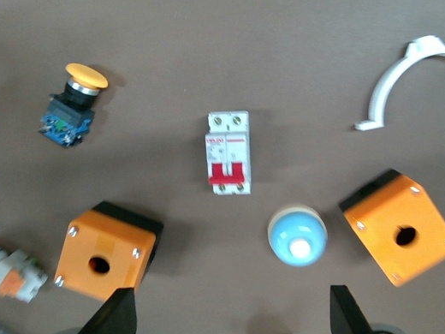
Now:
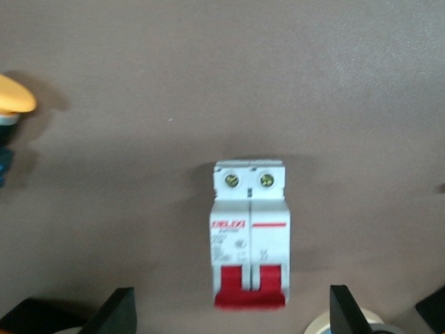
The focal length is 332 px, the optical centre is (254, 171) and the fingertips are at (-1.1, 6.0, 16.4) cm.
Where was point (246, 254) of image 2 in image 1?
[224, 156]
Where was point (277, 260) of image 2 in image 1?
[240, 160]
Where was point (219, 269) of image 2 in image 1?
[211, 164]
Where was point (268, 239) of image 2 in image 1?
[235, 148]
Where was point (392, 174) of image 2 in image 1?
[318, 120]
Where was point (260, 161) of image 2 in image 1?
[235, 111]
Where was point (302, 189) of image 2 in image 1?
[263, 130]
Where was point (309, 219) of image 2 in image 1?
[268, 148]
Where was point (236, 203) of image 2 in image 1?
[220, 132]
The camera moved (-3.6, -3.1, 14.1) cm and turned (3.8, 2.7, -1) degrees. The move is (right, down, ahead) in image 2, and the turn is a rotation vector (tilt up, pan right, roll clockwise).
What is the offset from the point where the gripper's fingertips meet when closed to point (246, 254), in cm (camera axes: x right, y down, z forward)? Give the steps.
In image 1: (224, 156)
Lens distortion: small
With the camera's turn undone = (224, 156) rotated by (-3.8, -2.7, 1) degrees = (208, 177)
Disparity in y = 177 - 254 = -77 px
Pixels from centre = 177 - 171 = 6 px
Depth = (focal length * move down - pixels from centre * move ahead) / disparity = (332 * (-3.1) - 6 * 14.1) / (-77) = (-1029.2 - 84.6) / (-77) = -1113.8 / (-77) = 14.5 cm
Right of the camera = (x - centre x) * depth / focal length = (246 - 254) * 14.5 / 332 = -0.3 cm
Down from the camera = (y - centre y) * depth / focal length = (254 - 171) * 14.5 / 332 = 3.6 cm
From the fingertips = (right, down, depth) - fingertips = (-0.3, 3.6, 14.5) - (-1.1, 6.0, 16.4) = (0.8, -2.4, -1.9) cm
Is that point where the fingertips would close? no
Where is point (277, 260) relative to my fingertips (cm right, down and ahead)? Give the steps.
In image 1: (240, 160)
Lens distortion: small
With the camera's turn undone = (240, 160) rotated by (-3.8, -2.7, 1) degrees = (224, 182)
Disparity in y = 182 - 260 = -78 px
Pixels from centre = 182 - 171 = 11 px
Depth = (focal length * move down - pixels from centre * move ahead) / disparity = (332 * (-3.1) - 11 * 14.1) / (-78) = (-1029.2 - 155.1) / (-78) = -1184.3 / (-78) = 15.2 cm
Right of the camera = (x - centre x) * depth / focal length = (277 - 254) * 15.2 / 332 = 1.1 cm
Down from the camera = (y - centre y) * depth / focal length = (260 - 171) * 15.2 / 332 = 4.1 cm
From the fingertips = (right, down, depth) - fingertips = (1.1, 4.1, 15.2) - (-1.1, 6.0, 16.4) = (2.2, -1.9, -1.2) cm
Is that point where the fingertips would close? no
